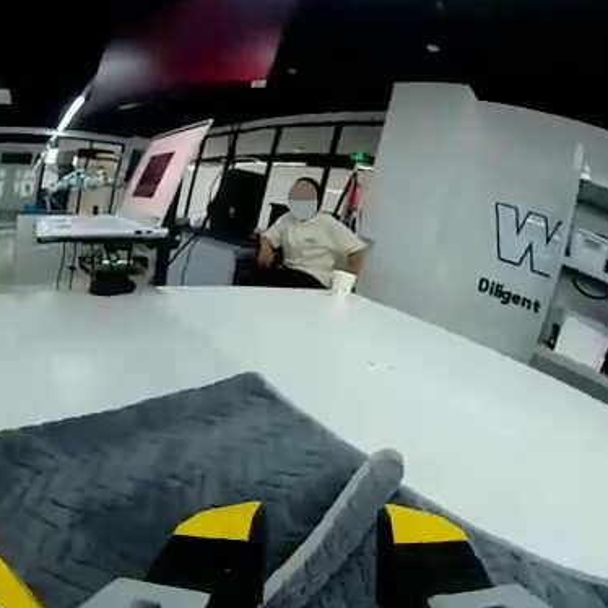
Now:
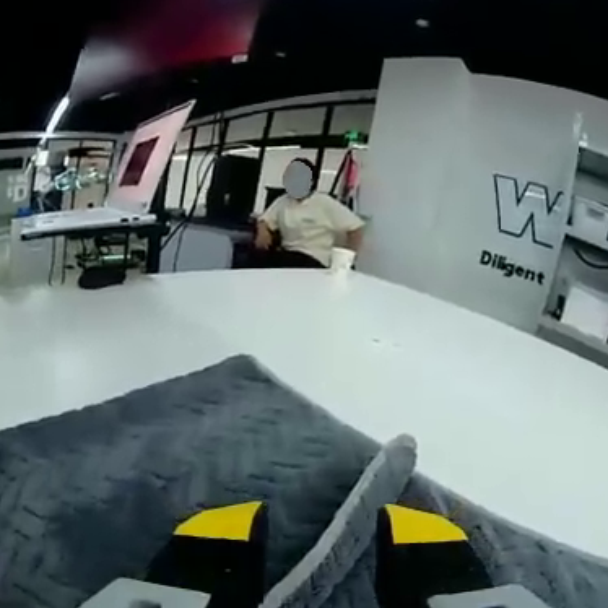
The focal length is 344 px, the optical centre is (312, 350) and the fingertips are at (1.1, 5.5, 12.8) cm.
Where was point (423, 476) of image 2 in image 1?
[409, 489]
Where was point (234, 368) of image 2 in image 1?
[243, 384]
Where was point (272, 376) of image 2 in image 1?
[276, 393]
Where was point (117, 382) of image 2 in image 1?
[132, 390]
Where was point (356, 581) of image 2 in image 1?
[349, 575]
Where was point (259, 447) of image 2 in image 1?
[265, 457]
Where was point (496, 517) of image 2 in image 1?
[475, 528]
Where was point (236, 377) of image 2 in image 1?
[244, 393]
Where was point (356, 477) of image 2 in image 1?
[344, 484]
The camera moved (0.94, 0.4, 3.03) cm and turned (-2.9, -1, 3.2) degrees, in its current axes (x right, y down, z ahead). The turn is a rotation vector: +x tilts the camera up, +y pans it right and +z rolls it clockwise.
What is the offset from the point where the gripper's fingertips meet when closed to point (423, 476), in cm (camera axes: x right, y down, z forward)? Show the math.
Match in image 1: (409, 489)
Lens distortion: too large to triangulate
Estimated depth ≈ 23.8 cm
Right of the camera ≈ 8.3 cm
Down from the camera ≈ 9.5 cm
From the fingertips = (right, down, depth) − fingertips = (8.3, 9.5, 23.8) − (1.1, 5.5, 12.8) = (7.2, 4.0, 11.0) cm
Between the fingers? no
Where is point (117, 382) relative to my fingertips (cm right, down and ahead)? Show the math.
Match in image 1: (132, 390)
Lens distortion: too large to triangulate
Estimated depth ≈ 27.9 cm
Right of the camera ≈ -17.9 cm
Down from the camera ≈ 3.0 cm
From the fingertips = (right, down, depth) − fingertips = (-17.9, 3.0, 27.9) − (1.1, 5.5, 12.8) = (-19.0, -2.5, 15.1) cm
Between the fingers? no
